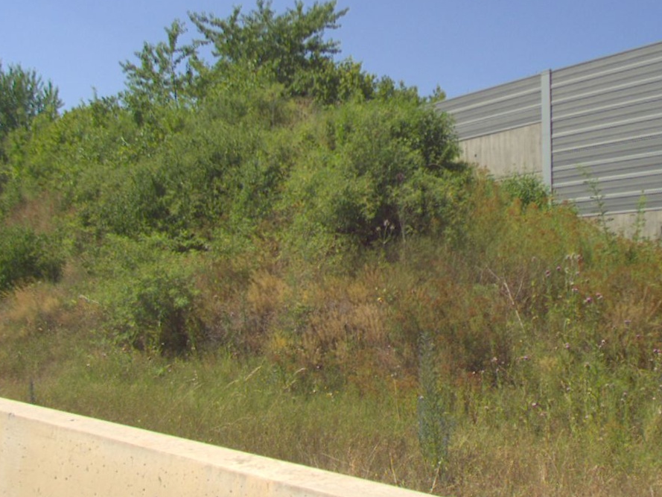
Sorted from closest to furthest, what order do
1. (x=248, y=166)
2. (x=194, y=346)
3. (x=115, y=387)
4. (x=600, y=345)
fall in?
(x=600, y=345), (x=115, y=387), (x=194, y=346), (x=248, y=166)

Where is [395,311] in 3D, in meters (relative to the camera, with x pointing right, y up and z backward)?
(0.80, -0.77, -9.25)

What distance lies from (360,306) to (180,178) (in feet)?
19.7

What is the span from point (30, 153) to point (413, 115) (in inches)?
1084

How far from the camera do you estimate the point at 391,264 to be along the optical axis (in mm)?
9910

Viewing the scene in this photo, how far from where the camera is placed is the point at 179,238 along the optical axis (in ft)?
45.7

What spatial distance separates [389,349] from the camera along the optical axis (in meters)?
9.07

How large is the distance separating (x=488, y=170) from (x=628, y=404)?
879 cm

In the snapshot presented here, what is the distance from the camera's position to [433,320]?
28.4 feet

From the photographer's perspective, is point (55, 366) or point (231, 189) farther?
point (231, 189)

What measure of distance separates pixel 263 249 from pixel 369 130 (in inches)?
105

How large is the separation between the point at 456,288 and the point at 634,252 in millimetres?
2782

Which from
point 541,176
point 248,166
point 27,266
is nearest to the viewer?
point 248,166

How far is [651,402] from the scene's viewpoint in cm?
701

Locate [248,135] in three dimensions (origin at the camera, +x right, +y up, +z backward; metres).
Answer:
(-1.68, 2.23, -15.11)

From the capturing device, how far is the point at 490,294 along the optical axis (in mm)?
9029

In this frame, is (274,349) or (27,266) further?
(27,266)

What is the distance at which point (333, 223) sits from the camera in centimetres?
1038

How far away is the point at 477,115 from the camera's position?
1667cm

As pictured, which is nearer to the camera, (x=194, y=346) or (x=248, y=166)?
(x=194, y=346)

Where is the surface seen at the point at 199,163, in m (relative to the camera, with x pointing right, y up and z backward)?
(-2.59, 1.61, -14.55)

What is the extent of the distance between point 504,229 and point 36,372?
26.0ft

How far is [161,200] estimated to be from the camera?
1399cm
